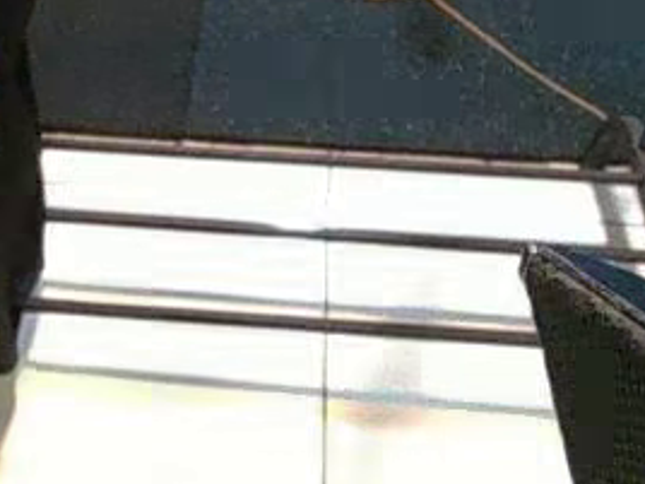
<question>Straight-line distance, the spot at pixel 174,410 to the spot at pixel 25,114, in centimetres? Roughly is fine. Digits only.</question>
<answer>39</answer>
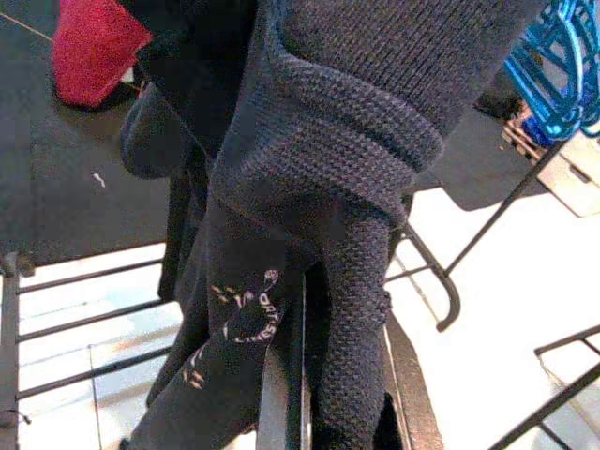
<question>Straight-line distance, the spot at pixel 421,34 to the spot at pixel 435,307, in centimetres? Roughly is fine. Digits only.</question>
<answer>117</answer>
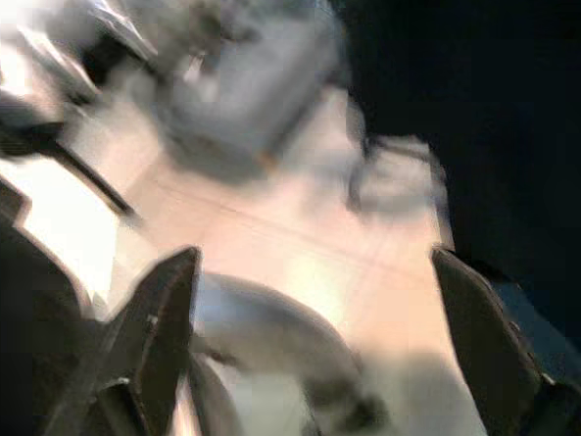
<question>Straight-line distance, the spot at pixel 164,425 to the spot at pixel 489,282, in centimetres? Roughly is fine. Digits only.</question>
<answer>7</answer>
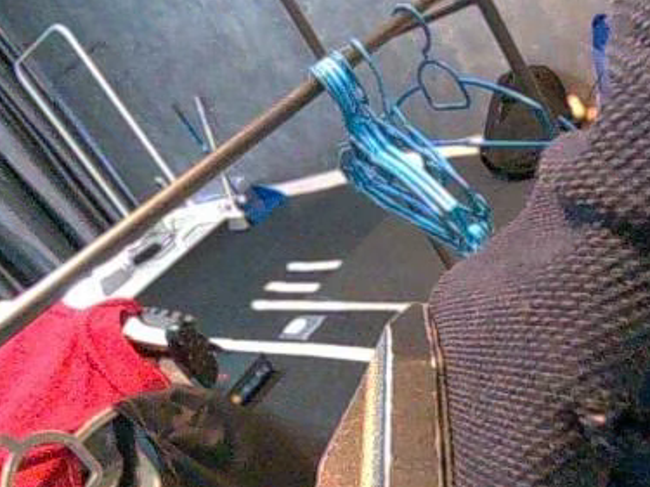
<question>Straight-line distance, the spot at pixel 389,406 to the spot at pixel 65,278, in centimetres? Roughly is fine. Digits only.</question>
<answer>48</answer>
